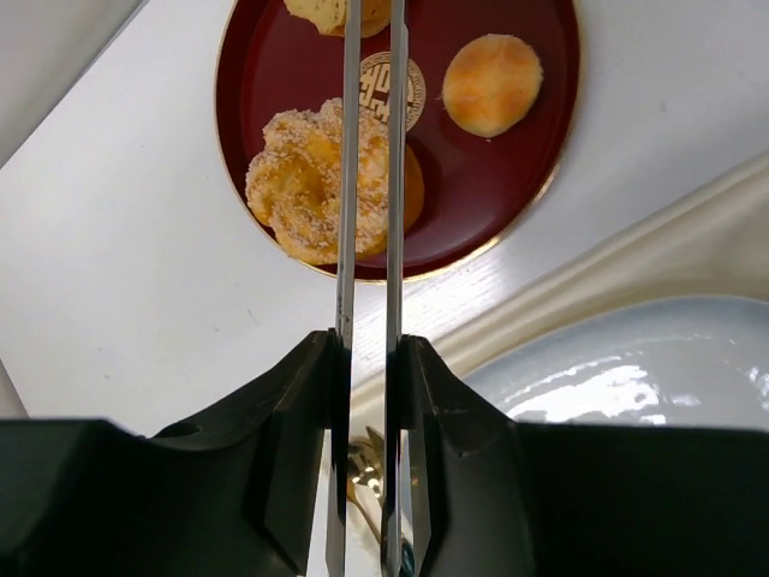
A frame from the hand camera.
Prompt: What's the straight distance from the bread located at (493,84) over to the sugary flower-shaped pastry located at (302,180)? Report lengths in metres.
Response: 0.149 m.

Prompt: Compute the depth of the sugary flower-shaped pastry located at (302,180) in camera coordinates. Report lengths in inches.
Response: 13.6 in.

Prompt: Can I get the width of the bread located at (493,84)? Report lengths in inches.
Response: 2.5 in.

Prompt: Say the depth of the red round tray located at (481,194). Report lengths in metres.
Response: 0.362 m.

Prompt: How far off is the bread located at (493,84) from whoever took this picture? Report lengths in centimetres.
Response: 31.6 cm.

